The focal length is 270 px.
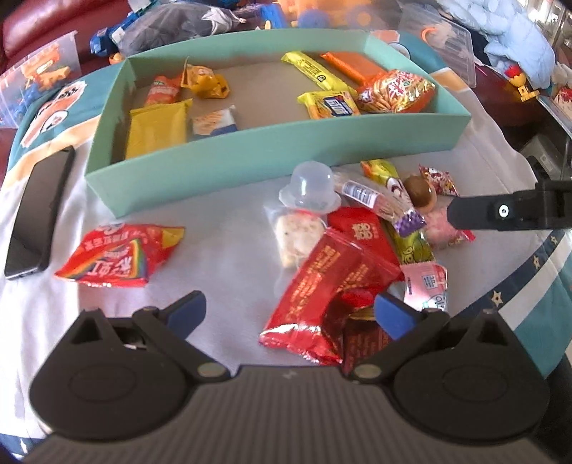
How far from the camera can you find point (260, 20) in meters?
0.53

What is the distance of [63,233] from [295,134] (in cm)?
22.9

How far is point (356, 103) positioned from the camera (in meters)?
0.28

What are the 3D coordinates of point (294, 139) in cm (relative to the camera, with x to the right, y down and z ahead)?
(0.4, -6.9, 19.5)

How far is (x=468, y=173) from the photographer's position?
259 mm

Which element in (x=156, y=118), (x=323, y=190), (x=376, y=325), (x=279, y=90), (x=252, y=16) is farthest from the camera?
(x=252, y=16)

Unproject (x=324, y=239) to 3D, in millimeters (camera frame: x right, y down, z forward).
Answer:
(23, 6, 174)

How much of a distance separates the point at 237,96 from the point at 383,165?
0.632 ft

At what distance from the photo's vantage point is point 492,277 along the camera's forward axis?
0.19 meters

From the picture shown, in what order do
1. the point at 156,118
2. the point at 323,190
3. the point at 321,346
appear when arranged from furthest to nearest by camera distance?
1. the point at 156,118
2. the point at 323,190
3. the point at 321,346

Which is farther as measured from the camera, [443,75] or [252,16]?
[252,16]

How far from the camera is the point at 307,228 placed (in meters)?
0.19

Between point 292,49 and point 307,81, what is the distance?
76 mm

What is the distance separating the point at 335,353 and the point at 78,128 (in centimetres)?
39.2

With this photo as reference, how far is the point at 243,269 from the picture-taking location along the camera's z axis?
18.5 centimetres

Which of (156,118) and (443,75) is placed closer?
(156,118)

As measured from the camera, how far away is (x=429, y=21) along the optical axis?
2.130ft

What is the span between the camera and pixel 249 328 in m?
0.17

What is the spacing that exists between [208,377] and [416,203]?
22.0cm

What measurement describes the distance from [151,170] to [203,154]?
0.134 feet

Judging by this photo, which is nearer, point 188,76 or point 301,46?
point 188,76

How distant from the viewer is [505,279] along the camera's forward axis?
0.628 ft

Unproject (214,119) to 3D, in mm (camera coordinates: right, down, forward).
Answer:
(-73, -108, 239)
